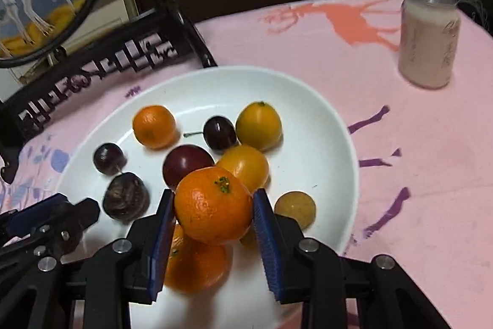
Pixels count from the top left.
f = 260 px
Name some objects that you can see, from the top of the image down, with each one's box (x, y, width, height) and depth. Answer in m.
- dark cherry: [203, 116, 34, 35], 0.204 m
- dark cherry: [93, 142, 34, 33], 0.234 m
- dark cherry: [162, 145, 53, 45], 0.184 m
- dark cherry: [102, 172, 47, 51], 0.191 m

